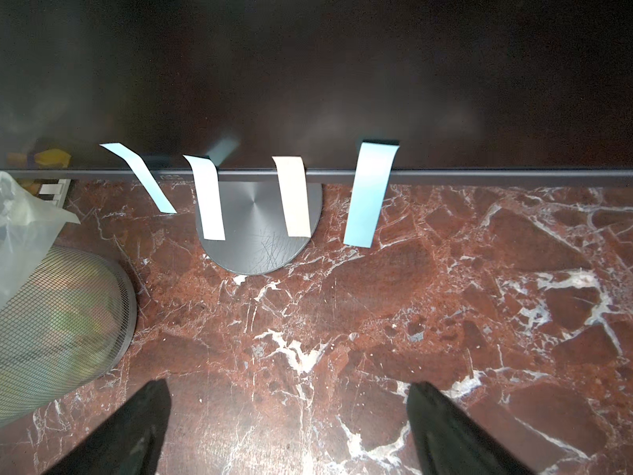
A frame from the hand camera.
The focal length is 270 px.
Prompt: depth from camera for the wide blue strip @ 369,193
A rough figure will do.
Response: 172 millimeters

Prompt: How far is the spot at 148,128 from me, looking through this camera? A rough figure will do.
Response: 154 millimeters

Prompt: ok so the spot at 358,269 and the spot at 245,65, which one is further away from the camera in this shot
Response: The spot at 358,269

Prompt: From where this photo was taken, how far away is the spot at 172,244? A rough figure will do.
Response: 406 millimeters

Prompt: does the spot at 569,47 sit closer to the lens than the spot at 579,318 does
Response: Yes

Prompt: Not the pixel distance, the real one: how far is the wide blue strip @ 369,193 from the spot at 245,65? A rough figure will do.
Response: 98 millimeters

Prompt: Need depth of the spot at 449,202 from the camera. A rough figure will do.
Response: 350 millimeters

Prompt: Quick check: how far is the spot at 148,128 from the spot at 358,269? A rough figure will do.
Response: 268 millimeters

